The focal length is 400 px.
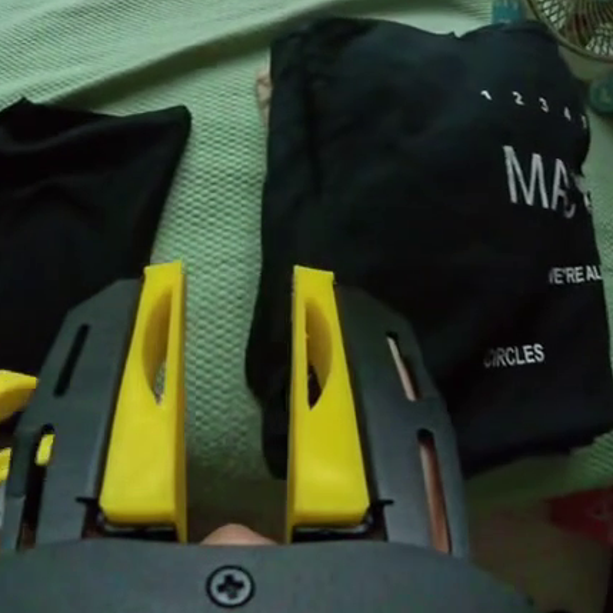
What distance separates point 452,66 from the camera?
270 millimetres

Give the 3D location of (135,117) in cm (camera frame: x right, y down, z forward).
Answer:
(-15.3, -17.3, 31.6)

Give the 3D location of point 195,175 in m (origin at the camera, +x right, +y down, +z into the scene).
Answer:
(-0.093, -0.112, 0.316)

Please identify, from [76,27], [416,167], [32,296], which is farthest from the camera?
[76,27]

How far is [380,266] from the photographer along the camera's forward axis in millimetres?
223

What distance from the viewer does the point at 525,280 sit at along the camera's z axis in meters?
0.244

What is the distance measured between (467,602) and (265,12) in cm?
52.4

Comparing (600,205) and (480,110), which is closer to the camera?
(480,110)

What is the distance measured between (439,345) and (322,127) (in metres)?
0.160

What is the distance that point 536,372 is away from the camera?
25.5 centimetres

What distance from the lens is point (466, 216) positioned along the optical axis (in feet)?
0.770

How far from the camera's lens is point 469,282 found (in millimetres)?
229

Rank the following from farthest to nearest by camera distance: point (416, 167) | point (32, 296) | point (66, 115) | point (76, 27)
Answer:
point (76, 27) > point (66, 115) > point (32, 296) > point (416, 167)

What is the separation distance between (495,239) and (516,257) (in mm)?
21

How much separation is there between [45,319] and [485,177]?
33.4cm

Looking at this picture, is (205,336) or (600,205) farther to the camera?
(600,205)

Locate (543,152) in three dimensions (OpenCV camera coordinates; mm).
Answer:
(179, -109, 256)

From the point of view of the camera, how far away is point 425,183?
0.770 feet

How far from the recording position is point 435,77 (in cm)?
26.1

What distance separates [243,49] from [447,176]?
0.267 m

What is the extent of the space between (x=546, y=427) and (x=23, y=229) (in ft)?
1.409

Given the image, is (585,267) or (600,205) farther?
(600,205)

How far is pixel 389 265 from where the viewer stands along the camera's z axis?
0.224 m
